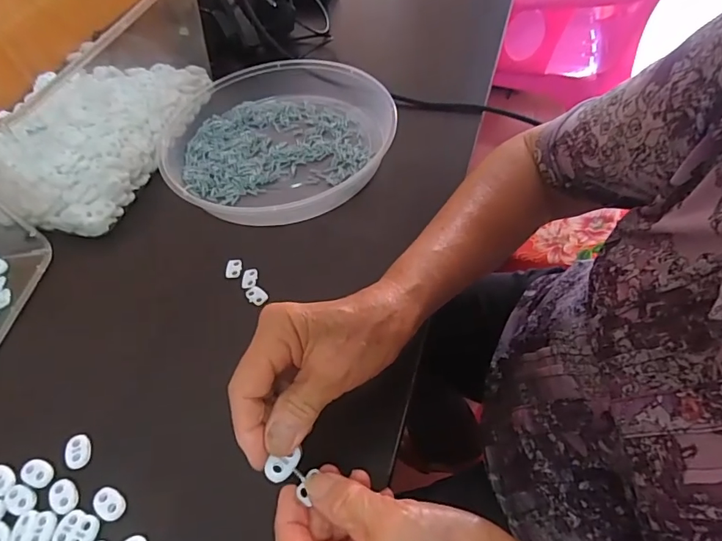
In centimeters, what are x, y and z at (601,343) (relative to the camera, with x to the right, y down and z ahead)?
(15.4, 4.7, 30.4)

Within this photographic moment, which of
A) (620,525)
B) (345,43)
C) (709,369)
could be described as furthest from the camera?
(345,43)

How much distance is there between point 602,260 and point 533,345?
0.338 feet

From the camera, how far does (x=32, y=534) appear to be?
11.65 inches

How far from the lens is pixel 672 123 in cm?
25.5

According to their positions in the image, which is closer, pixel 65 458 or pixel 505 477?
pixel 65 458

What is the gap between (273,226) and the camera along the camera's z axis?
0.442m

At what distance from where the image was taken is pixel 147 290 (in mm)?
413

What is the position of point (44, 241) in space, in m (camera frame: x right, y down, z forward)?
(-0.296, -0.027, 0.446)

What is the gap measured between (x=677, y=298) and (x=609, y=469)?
12.3 cm

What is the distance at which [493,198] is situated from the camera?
338 mm

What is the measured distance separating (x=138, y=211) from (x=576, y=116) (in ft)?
1.319

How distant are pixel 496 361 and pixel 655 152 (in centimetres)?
27.5

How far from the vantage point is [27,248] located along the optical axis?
17.24 inches

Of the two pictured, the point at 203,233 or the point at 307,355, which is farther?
the point at 203,233

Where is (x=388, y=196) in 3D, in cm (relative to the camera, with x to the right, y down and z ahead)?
(2.6, -7.1, 45.7)

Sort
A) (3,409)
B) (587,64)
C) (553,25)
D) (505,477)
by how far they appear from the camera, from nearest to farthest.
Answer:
(3,409)
(505,477)
(553,25)
(587,64)

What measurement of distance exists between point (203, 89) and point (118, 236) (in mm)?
205

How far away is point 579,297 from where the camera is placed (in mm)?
382

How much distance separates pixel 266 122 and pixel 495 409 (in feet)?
1.269

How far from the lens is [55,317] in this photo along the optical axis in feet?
1.303

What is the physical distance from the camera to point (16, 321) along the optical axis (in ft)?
1.320

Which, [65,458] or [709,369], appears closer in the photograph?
[709,369]
